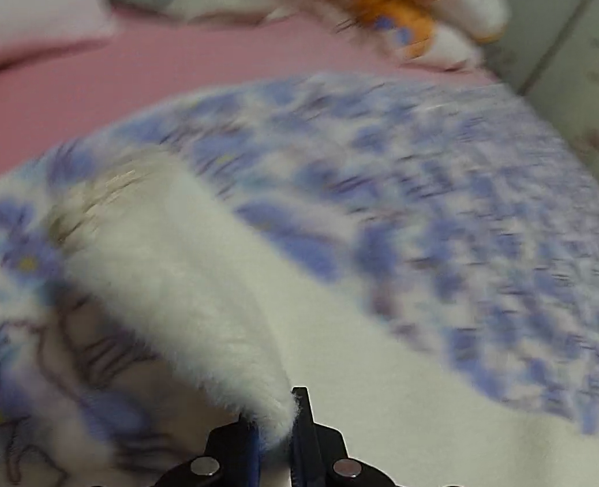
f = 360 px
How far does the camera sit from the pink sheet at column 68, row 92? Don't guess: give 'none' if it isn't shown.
31.5 centimeters

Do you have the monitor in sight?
no

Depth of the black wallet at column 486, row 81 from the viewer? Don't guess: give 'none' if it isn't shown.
none

